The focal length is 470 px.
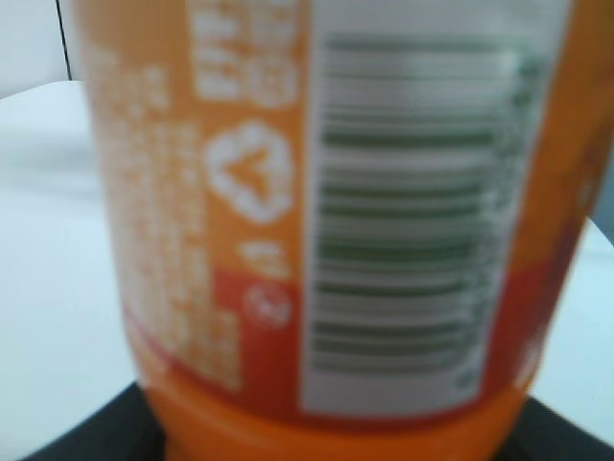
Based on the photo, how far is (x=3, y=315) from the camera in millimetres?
224

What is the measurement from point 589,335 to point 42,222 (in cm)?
32.0

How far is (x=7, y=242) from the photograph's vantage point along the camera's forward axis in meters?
0.277

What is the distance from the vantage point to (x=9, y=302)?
0.762 ft

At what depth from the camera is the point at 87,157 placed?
39.8 cm

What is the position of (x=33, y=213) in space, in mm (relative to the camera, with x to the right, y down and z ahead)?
(-178, -1, 310)

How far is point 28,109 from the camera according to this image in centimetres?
49.9

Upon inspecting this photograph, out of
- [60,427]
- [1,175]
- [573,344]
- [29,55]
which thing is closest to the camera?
[60,427]

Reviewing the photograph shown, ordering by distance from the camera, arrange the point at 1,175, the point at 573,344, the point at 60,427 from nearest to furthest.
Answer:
the point at 60,427, the point at 573,344, the point at 1,175

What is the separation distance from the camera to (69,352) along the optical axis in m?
0.206

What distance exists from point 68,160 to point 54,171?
2.3 centimetres

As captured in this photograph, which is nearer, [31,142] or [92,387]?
[92,387]

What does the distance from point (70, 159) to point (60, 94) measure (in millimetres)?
208

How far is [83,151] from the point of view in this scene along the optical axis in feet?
1.344

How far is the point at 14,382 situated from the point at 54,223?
0.439ft

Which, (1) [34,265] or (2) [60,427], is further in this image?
(1) [34,265]

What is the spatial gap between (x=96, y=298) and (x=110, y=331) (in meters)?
0.028

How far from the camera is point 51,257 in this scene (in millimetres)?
267

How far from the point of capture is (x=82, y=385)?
0.191 m

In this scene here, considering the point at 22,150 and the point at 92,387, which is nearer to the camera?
the point at 92,387

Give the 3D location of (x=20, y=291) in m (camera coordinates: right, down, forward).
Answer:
(-0.144, 0.039, 0.240)

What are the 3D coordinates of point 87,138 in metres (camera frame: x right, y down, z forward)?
(-0.201, -0.070, 0.436)

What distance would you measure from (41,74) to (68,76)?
3.6 cm
